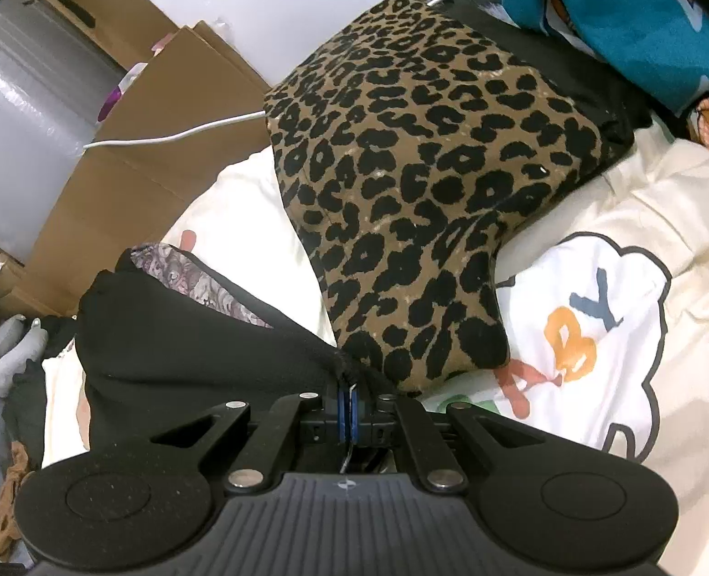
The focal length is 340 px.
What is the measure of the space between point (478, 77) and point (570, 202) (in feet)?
0.330

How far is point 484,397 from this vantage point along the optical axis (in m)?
0.148

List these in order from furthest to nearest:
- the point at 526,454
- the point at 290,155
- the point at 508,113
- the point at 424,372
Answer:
the point at 290,155 → the point at 508,113 → the point at 424,372 → the point at 526,454

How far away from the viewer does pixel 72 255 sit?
549mm

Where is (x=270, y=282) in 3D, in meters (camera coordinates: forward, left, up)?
(0.270, 0.069, 0.005)

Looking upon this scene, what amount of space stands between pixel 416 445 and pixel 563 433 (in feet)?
0.308

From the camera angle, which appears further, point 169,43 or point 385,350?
point 169,43

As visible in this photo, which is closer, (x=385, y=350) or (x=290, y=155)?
(x=385, y=350)

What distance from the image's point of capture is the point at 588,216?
15.5 cm

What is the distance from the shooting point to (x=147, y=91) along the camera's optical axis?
1.070 ft

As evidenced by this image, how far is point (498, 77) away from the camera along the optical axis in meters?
0.175

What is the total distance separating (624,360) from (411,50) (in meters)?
0.260

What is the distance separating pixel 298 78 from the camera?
274mm

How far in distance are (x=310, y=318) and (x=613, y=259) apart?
188mm

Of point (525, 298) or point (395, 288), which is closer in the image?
point (525, 298)

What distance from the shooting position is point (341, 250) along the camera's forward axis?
206 mm

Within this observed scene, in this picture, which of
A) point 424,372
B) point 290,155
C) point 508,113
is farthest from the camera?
point 290,155

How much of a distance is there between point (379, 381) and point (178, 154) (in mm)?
447

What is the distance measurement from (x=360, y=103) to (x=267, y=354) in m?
0.173

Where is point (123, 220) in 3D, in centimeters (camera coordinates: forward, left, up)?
(50.8, 42.2, 12.7)

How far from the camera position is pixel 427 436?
7.1cm

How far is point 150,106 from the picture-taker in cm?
34.5

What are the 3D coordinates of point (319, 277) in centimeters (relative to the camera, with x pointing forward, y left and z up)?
(21.4, 2.2, 0.7)
